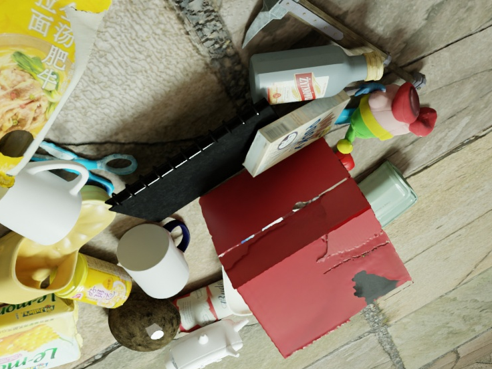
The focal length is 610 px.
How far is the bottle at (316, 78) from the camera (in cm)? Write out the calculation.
Opposite edges: (249, 81), (383, 64)
Actual span ~ 16.6 cm
Span in the image = sqrt((383 - 249)**2 + (81 - 64)**2) = 135 px
Distance from the camera = focal length * actual span / span in the image = 610 * 16.6 / 135 = 75.0 cm
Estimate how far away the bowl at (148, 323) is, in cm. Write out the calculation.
Opposite edges: (107, 319), (180, 319)
Actual span ~ 12.2 cm
Span in the image = 180 - 107 = 73 px
Distance from the camera = focal length * actual span / span in the image = 610 * 12.2 / 73 = 101.9 cm
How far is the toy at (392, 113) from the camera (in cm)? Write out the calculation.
Opposite edges: (337, 142), (436, 119)
Actual span ~ 14.3 cm
Span in the image = sqrt((436 - 337)**2 + (142 - 119)**2) = 102 px
Distance from the camera = focal length * actual span / span in the image = 610 * 14.3 / 102 = 85.5 cm
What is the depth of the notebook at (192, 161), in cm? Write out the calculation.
Opposite edges: (124, 214), (278, 115)
Actual span ~ 23.8 cm
Span in the image = sqrt((278 - 124)**2 + (214 - 115)**2) = 183 px
Distance from the camera = focal length * actual span / span in the image = 610 * 23.8 / 183 = 79.3 cm
